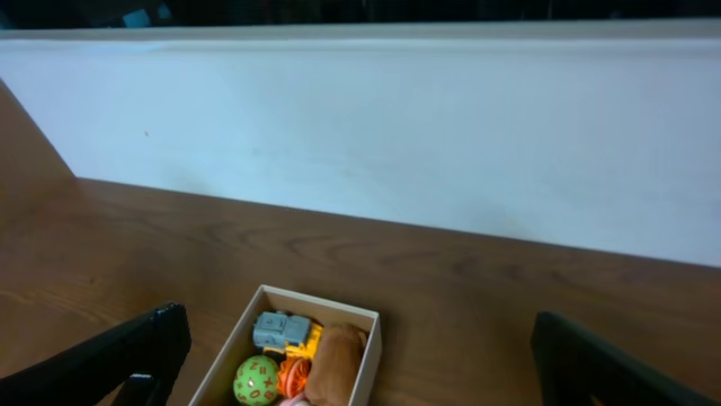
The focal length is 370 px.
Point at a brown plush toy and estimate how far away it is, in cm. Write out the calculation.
Position in the image: (341, 345)
Endpoints: (313, 359), (356, 373)
Size in pixels = √((356 - 313)² + (373 - 359)²) = 45 px
Actual size ≈ 6.1 cm
Distance from the camera = focal length × actual size / size in pixels = 370 × 6.1 / 45 = 50.2 cm
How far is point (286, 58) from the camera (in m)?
0.588
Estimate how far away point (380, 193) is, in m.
0.730
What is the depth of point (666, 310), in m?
0.572
